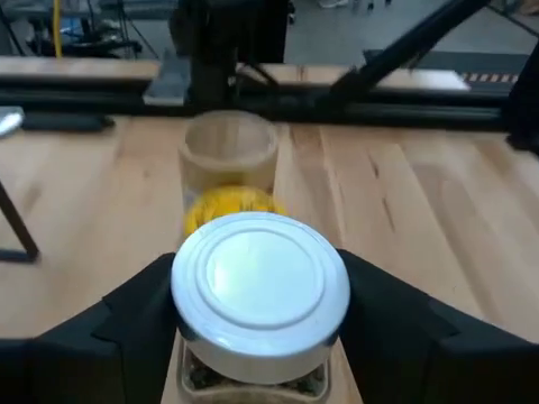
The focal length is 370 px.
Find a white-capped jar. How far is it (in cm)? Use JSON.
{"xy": [259, 276], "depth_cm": 9.3}
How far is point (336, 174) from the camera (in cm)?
38.3
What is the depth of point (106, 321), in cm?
6.5
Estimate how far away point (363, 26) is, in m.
3.092
